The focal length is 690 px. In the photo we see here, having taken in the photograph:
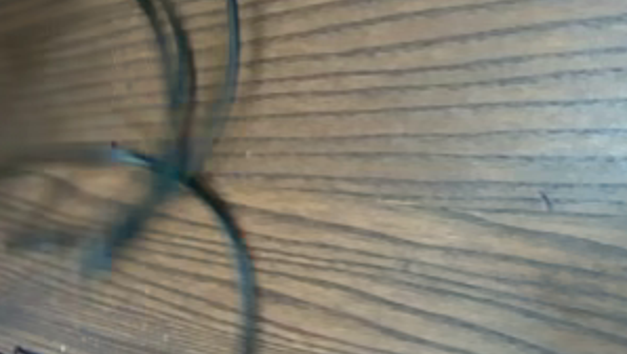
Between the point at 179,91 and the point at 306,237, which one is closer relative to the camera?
the point at 306,237

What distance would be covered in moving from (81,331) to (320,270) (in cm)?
13.4

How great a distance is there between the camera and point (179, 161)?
29.4 cm

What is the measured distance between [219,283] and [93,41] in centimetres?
13.0

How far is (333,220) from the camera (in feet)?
0.835

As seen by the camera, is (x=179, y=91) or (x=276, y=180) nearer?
(x=276, y=180)

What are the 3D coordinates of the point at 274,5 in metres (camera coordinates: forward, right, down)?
(0.269, -0.015, -0.068)

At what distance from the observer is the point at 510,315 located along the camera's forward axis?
0.219m

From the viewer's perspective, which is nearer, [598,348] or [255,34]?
[598,348]

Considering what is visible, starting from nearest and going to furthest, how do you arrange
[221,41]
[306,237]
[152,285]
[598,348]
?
1. [598,348]
2. [306,237]
3. [221,41]
4. [152,285]

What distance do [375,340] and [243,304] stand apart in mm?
60

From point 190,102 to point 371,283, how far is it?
11.0cm

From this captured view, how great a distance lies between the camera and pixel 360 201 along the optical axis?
24.8 centimetres

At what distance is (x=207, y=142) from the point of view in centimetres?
28.7

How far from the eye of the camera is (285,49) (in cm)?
26.6

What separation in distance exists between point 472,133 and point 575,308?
0.212 ft

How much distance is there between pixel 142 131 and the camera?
1.006ft

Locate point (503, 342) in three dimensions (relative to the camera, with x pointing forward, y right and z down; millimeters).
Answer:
(220, 62, 54)

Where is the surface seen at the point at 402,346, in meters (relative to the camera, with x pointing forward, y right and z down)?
(0.239, 0.032, 0.059)

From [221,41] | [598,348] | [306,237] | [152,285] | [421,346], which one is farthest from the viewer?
[152,285]

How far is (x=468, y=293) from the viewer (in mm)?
226

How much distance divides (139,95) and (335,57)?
0.100 m

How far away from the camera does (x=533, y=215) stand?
21.4 centimetres
